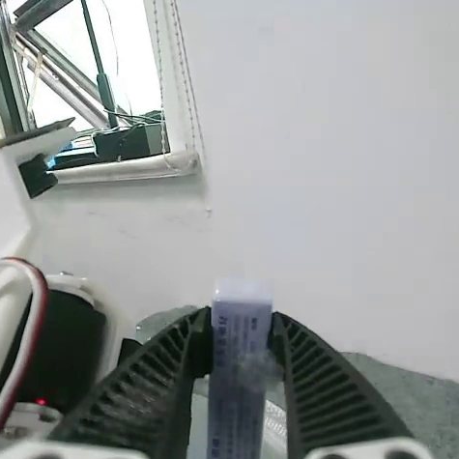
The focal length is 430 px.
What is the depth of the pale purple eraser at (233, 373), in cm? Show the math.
Actual size ≈ 1.6 cm
Opposite edges: (212, 373), (266, 375)
Apparent size = √((266 − 212)² + (375 − 373)²) = 54 px
Depth = focal length × actual size / apparent size = 430 × 1.6 / 54 = 12.7 cm
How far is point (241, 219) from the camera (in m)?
0.635
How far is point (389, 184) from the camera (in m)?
0.472
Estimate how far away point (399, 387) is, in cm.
47.6
